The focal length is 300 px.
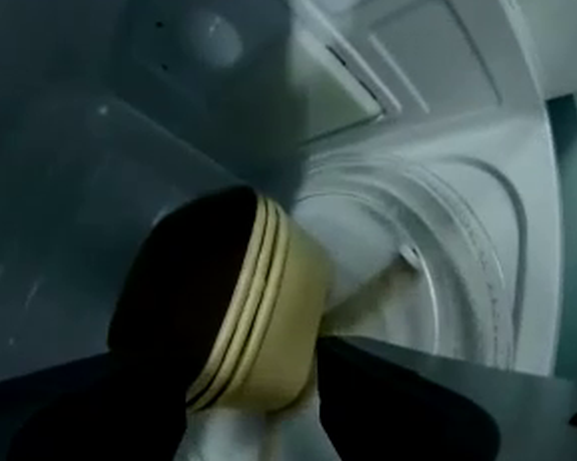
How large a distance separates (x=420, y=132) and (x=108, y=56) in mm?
214

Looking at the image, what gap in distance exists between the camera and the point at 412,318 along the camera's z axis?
13.7 centimetres

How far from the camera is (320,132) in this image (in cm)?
19.5

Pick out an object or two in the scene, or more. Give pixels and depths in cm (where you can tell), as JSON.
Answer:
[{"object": "yellow ribbed container", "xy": [260, 306], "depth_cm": 13.0}, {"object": "glass turntable", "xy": [472, 244]}]

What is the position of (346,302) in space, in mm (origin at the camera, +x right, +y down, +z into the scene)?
(33, 41, 170)

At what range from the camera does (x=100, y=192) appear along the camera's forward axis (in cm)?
24.3

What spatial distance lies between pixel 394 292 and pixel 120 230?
0.24m

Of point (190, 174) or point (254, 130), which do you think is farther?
point (190, 174)

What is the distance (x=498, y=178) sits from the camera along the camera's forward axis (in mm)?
133

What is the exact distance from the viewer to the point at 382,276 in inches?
6.25

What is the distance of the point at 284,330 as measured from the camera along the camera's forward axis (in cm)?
14.0

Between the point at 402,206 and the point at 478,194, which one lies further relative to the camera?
the point at 402,206

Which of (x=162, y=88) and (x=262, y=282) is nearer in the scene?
(x=262, y=282)

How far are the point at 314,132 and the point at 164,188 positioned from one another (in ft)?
0.53

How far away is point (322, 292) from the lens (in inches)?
6.51

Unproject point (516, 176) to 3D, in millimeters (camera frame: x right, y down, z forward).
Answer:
(109, -23, 127)

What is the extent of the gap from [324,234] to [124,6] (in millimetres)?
190

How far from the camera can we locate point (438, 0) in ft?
0.30
